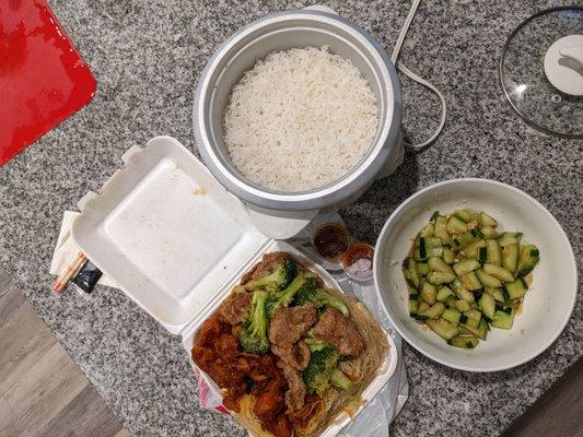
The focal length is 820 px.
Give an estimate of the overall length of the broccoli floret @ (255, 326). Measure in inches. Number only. 2.8
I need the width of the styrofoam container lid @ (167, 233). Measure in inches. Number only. 7.9
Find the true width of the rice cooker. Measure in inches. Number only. 9.5
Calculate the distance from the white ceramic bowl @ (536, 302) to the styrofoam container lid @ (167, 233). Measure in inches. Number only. 17.7
